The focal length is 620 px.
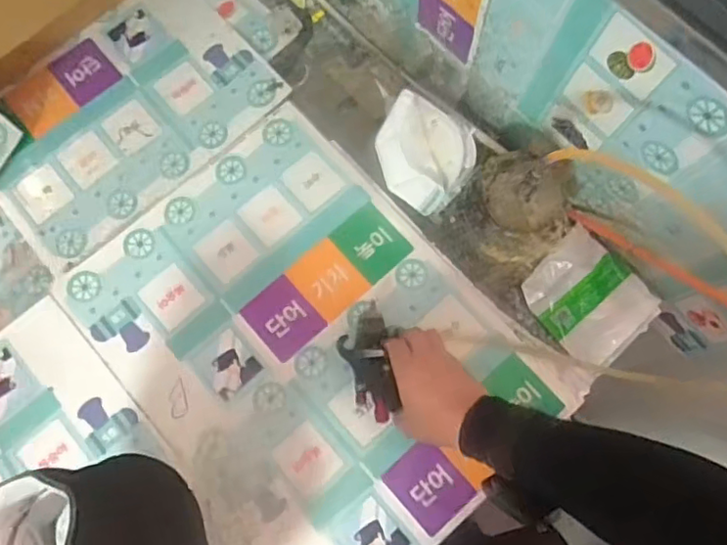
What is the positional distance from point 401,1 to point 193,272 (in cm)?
42.5

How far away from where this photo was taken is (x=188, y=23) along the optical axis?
87.4cm

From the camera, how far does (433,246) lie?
30.31 inches

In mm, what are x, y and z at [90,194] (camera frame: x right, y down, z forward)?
(-358, -102, 810)

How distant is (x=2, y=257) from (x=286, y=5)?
0.508 metres

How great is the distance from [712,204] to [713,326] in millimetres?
208

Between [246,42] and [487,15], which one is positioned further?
[246,42]

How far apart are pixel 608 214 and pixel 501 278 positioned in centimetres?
14.5

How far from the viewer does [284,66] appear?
33.76 inches

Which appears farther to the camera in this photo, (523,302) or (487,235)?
(523,302)

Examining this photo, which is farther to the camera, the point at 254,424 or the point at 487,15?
the point at 254,424

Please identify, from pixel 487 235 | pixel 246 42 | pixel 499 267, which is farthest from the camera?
pixel 246 42

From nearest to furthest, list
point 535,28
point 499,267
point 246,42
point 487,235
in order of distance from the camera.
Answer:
1. point 535,28
2. point 487,235
3. point 499,267
4. point 246,42

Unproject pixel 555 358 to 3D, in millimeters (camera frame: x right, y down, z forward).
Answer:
(232, 104, 745)

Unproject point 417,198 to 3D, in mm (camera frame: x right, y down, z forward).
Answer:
(68, -94, 780)

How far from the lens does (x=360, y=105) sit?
0.838 m

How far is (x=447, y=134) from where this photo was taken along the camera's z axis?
0.773 metres

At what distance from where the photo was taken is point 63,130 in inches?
32.97

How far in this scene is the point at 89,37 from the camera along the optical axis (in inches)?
34.14

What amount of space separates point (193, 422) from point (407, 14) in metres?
0.563

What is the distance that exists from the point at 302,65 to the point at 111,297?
1.323 ft

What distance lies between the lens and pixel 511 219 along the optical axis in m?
0.665

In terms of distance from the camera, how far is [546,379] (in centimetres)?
73.6
